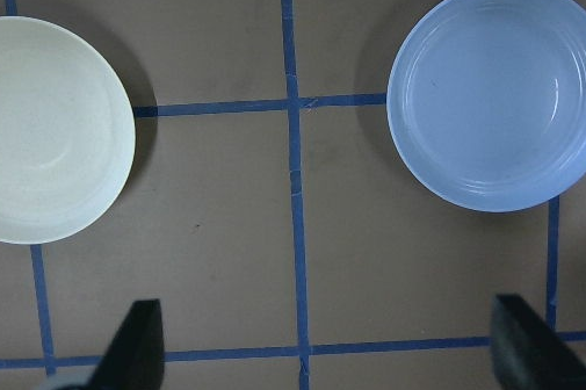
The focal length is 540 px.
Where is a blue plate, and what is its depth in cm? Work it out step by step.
Pixel: (504, 91)
Edges: (424, 17), (582, 175)
Span in the image = √((582 − 424)² + (175 − 17)²) = 223 px
Actual span ≈ 20.1 cm
Distance from the camera = focal length × actual span / span in the image = 540 × 20.1 / 223 = 48.7 cm
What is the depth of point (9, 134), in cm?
48.5
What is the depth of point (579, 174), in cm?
48.0
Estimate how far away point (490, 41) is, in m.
0.479
